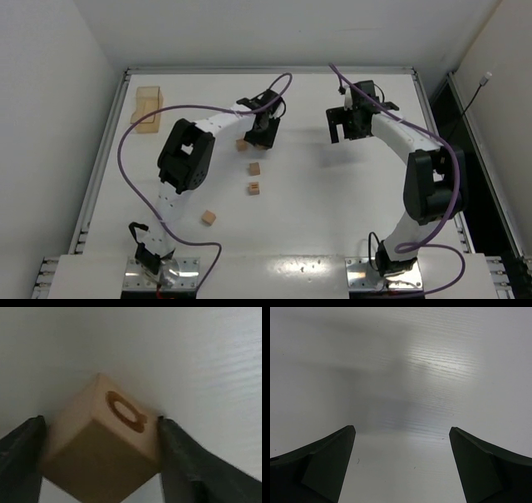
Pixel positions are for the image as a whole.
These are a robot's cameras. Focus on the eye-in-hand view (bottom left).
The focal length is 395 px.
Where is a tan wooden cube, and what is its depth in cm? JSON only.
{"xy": [98, 463], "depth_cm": 12.1}
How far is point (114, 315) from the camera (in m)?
0.131
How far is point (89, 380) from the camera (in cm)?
14.2
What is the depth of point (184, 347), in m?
0.135
